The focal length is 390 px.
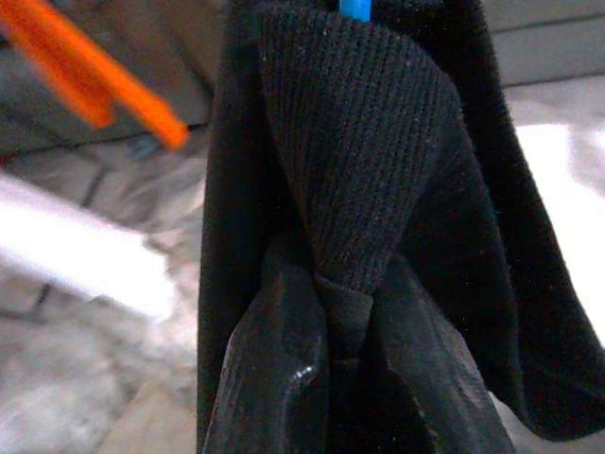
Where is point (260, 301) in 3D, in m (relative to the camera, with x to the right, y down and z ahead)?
(-0.008, 0.013, 0.066)

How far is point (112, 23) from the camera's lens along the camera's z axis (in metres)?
0.887

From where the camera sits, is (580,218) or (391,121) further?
(580,218)

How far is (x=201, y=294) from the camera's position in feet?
0.309

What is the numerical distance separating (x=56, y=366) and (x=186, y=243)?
419 mm

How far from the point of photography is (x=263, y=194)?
0.286 feet

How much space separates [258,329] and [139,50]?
3.562ft

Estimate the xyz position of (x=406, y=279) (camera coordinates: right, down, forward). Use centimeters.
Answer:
(1.7, 0.9, 6.8)

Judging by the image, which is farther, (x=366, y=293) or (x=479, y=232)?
(x=479, y=232)

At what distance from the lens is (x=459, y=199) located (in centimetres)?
8.5

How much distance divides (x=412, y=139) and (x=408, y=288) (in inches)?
0.99

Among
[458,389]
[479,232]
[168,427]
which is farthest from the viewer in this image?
[168,427]

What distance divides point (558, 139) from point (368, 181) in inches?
40.47

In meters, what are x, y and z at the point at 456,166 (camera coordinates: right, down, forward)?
(0.031, -0.013, 0.079)

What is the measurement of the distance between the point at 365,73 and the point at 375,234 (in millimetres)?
25

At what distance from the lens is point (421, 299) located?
0.213 feet

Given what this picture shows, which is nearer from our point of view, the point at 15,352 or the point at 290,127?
the point at 290,127

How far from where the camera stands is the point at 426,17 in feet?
0.252

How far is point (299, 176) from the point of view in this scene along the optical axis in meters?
0.064

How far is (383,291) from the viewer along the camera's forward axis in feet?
0.215

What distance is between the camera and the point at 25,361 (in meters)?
0.929

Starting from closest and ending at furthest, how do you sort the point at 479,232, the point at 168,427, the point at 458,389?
1. the point at 458,389
2. the point at 479,232
3. the point at 168,427
